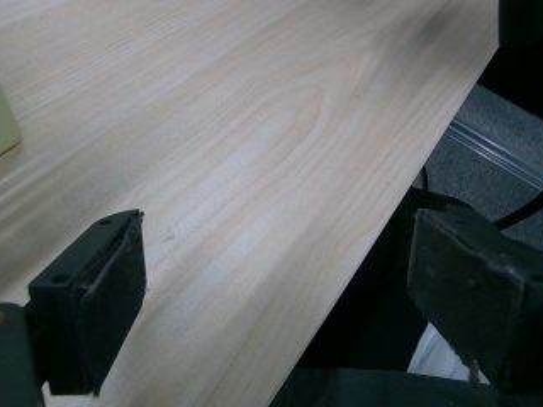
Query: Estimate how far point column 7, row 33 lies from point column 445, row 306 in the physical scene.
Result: Approximately 0.204 meters
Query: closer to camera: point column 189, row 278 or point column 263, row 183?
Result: Point column 189, row 278
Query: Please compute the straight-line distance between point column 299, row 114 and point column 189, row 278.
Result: Approximately 0.094 meters
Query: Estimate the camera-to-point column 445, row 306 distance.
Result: Approximately 0.084 meters
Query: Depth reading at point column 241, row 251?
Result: Approximately 0.130 meters
